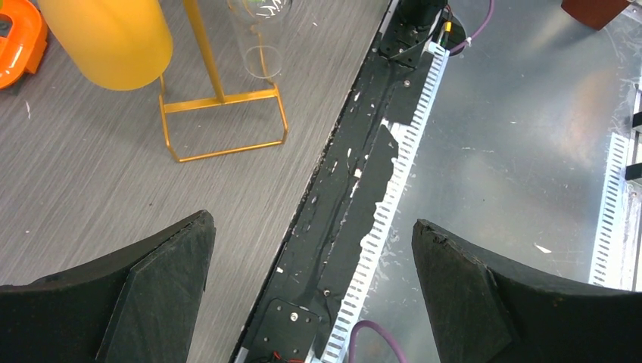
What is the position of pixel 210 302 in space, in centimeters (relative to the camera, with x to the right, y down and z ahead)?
(-14.0, 15.3, 41.2)

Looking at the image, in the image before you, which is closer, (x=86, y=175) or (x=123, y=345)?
(x=123, y=345)

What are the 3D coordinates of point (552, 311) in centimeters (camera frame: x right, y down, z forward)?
(4.3, 2.4, 6.0)

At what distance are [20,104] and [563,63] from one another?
0.88 metres

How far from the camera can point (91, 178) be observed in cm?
41.8

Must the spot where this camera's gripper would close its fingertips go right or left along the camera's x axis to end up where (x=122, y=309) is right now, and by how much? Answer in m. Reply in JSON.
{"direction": "left", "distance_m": 0.044}

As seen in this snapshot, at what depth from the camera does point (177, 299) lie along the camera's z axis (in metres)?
0.11

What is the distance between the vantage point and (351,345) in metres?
0.43

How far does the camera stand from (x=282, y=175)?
0.47m

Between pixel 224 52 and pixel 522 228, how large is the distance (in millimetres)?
538

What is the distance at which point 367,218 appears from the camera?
0.47 m

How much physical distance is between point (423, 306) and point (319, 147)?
0.889ft

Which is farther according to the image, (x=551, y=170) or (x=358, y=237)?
(x=551, y=170)

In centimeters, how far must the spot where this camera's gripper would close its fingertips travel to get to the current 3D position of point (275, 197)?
31.3

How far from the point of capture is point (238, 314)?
41.5 centimetres

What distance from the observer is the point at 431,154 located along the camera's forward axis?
1.686 feet

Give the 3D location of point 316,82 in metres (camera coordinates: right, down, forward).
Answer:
(-0.008, -0.155, 0.508)

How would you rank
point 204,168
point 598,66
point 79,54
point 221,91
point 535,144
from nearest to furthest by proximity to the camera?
point 79,54
point 221,91
point 204,168
point 535,144
point 598,66

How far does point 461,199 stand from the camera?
0.51m

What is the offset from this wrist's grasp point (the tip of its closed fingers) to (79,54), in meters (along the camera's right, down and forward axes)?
(-0.176, -0.114, 0.090)

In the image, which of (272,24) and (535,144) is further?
(535,144)

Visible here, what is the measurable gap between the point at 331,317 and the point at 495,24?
0.59 meters

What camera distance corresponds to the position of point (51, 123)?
424mm

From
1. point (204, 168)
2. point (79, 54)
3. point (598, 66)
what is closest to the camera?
point (79, 54)

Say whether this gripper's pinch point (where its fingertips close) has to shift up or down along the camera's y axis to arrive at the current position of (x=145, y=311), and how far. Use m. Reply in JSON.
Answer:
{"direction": "down", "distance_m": 0.017}

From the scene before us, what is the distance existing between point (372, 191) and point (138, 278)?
41.6 centimetres

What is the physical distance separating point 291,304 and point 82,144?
1.131 feet
